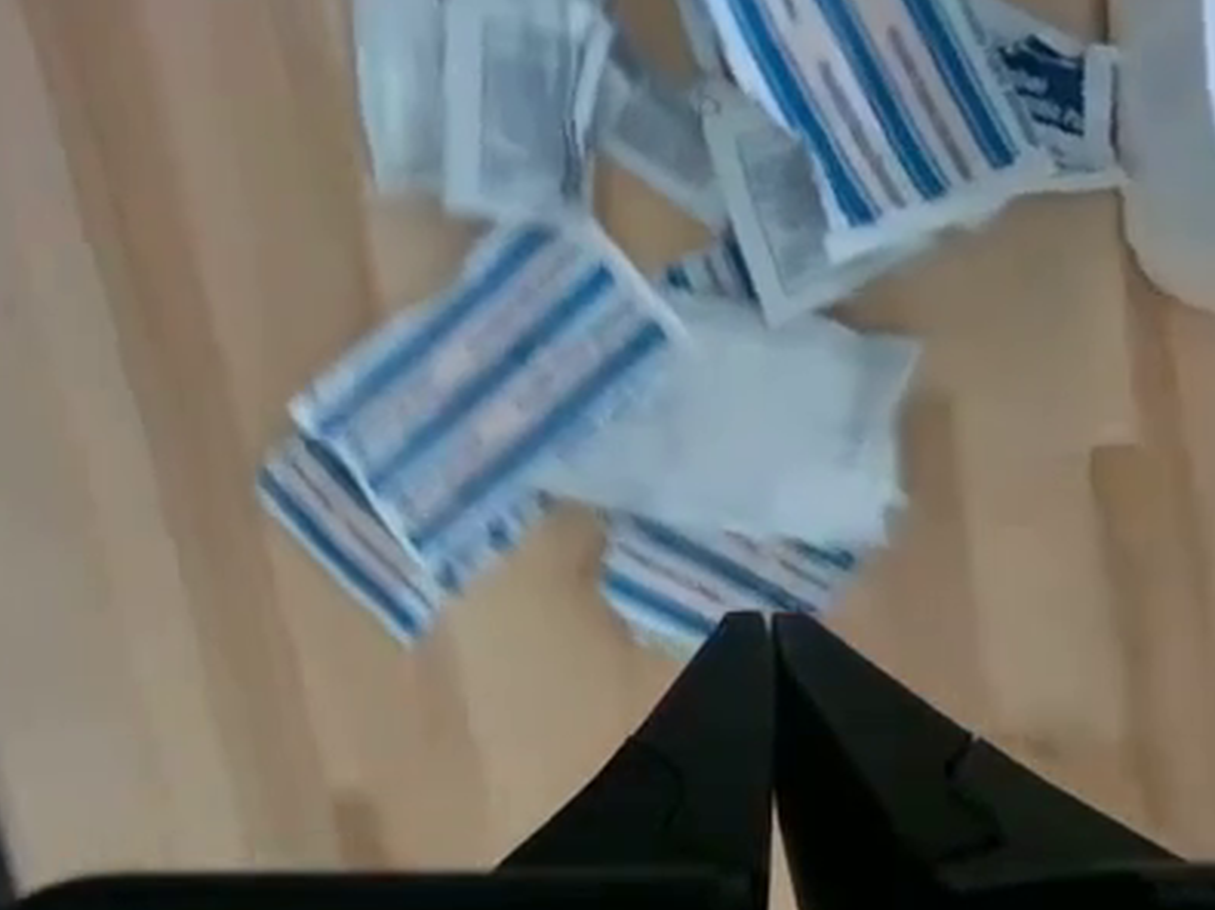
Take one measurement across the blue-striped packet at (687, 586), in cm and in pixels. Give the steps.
True size ≈ 5.5 cm
Edges: (601, 572), (819, 608)
Size in the image = √((819 - 601)² + (608 - 572)²) = 221 px
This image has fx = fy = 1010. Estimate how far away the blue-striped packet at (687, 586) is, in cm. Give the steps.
Depth = focal length × true size / size in the image = 1010 × 5.5 / 221 = 25.1 cm
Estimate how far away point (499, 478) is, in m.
0.251
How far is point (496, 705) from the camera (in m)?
0.262
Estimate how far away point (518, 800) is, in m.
0.265
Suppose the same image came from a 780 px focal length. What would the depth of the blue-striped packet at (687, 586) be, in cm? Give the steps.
Depth = focal length × true size / size in the image = 780 × 5.5 / 221 = 19.4 cm
